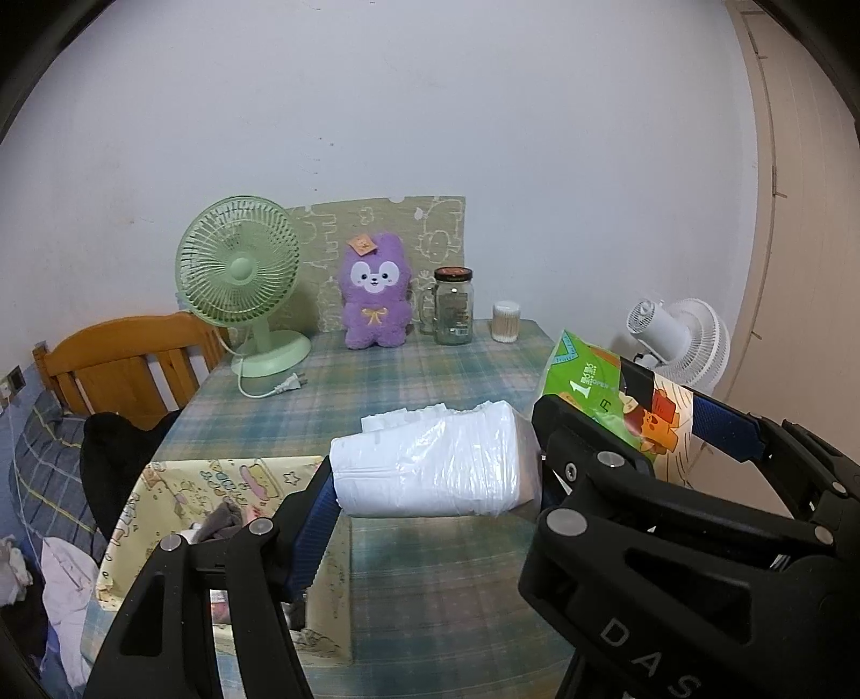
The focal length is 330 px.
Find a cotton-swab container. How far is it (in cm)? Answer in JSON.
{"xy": [507, 321], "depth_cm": 62.6}
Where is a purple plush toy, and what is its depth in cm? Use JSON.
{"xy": [377, 296], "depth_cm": 59.0}
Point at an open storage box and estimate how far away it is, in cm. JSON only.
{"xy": [178, 500], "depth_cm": 24.5}
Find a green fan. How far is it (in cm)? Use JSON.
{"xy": [242, 280], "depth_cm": 42.7}
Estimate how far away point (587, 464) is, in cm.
7.5
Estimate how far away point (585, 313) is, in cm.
77.8
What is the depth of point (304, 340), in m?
0.636
